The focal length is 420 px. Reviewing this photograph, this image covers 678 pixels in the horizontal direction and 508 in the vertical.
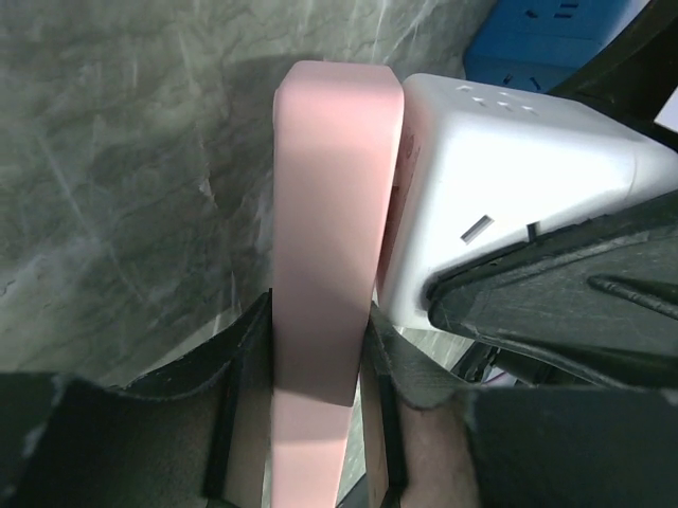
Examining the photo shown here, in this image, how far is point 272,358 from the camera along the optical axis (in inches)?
4.93

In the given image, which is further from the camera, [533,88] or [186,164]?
[533,88]

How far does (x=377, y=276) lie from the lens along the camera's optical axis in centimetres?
11.9

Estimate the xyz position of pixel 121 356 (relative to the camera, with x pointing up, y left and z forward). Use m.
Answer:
(-0.030, 0.066, 0.126)

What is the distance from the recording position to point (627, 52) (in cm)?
12.8

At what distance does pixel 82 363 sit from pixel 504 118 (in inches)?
4.99

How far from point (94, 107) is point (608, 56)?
151 mm

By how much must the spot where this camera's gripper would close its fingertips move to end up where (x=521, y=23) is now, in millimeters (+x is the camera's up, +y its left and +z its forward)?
(129, -94, 46)

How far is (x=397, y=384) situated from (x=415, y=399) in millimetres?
11

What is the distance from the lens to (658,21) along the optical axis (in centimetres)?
12.6

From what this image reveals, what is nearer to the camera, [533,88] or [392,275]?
[392,275]

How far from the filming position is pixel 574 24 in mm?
182

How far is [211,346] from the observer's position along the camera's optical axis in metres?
0.096

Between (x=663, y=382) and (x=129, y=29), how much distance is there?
152mm

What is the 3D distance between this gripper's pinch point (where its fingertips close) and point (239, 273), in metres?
0.032

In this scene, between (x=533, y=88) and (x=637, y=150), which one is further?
(x=533, y=88)

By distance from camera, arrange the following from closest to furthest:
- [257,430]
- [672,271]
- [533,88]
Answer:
[672,271] < [257,430] < [533,88]

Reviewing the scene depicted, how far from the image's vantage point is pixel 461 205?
89 mm

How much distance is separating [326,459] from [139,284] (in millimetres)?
90

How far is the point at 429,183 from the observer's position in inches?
3.46

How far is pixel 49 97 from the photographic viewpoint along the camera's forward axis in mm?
87

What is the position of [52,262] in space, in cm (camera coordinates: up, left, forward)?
(-0.2, 7.0, 10.0)

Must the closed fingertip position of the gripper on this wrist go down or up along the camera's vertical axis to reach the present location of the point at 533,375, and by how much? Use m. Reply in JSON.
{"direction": "down", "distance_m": 0.124}

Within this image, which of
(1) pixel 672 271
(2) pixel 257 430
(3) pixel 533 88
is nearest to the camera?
(1) pixel 672 271

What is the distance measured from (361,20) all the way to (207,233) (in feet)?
0.302

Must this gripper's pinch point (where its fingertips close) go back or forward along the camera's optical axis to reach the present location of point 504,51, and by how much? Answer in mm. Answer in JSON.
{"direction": "forward", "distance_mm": 47}

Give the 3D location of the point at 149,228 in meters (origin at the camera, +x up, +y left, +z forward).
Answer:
(0.008, 0.053, 0.116)
